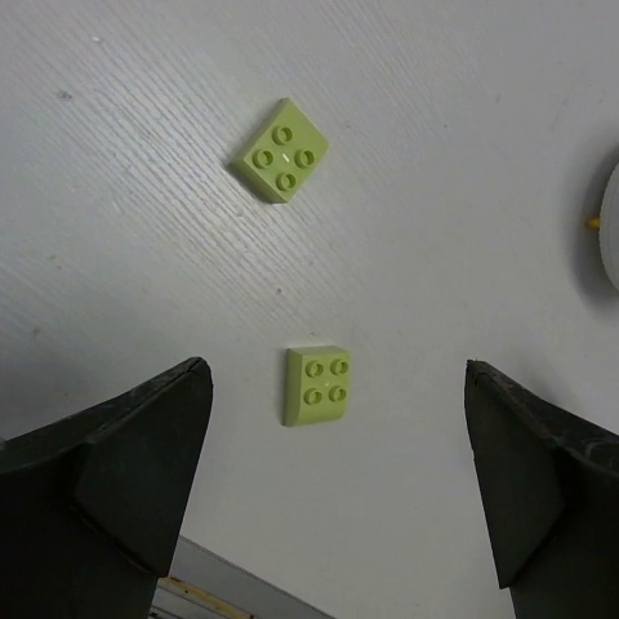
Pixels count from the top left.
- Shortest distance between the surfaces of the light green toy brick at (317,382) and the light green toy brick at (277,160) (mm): 80
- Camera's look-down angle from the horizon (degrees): 62
